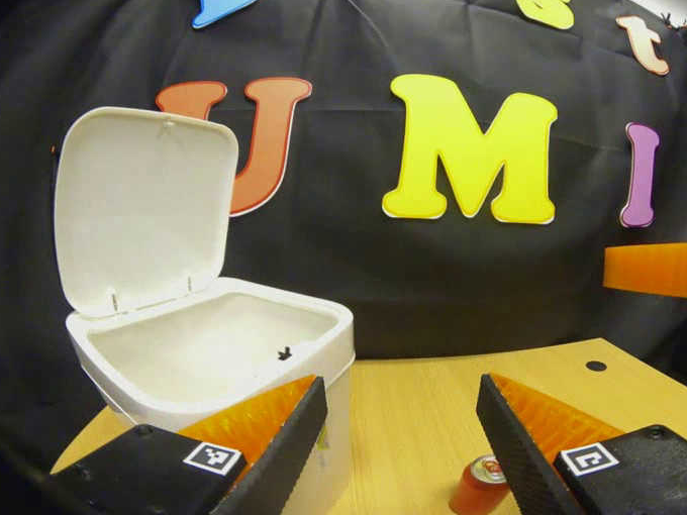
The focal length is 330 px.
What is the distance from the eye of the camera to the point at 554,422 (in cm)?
8.0

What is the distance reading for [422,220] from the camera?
0.56 meters

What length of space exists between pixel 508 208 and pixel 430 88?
0.30m

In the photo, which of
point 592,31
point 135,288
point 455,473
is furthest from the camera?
point 592,31

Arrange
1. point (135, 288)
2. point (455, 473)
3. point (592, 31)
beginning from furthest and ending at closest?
point (592, 31), point (455, 473), point (135, 288)

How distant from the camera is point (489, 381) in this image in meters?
0.12

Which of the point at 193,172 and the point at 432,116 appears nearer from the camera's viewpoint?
the point at 193,172

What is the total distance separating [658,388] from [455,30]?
3.312 feet

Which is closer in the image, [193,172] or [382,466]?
[193,172]

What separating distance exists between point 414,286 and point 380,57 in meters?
0.51

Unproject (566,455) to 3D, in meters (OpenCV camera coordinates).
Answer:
(0.055, 0.063, 0.055)

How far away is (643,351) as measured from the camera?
65.2 cm

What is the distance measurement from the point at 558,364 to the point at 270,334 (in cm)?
61.6

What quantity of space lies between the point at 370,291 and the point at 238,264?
0.827 feet

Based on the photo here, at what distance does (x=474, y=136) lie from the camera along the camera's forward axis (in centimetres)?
52.3

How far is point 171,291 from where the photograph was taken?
304 mm

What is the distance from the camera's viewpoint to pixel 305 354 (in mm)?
209

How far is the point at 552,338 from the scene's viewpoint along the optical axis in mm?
637

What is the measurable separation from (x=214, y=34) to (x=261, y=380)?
0.75 m

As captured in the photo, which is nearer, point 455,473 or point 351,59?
point 455,473

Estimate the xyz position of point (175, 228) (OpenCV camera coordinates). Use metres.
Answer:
(-0.172, -0.030, 0.294)

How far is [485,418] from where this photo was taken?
4.61 inches

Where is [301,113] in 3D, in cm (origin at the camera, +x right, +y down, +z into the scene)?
(-8.8, -29.2, 53.1)
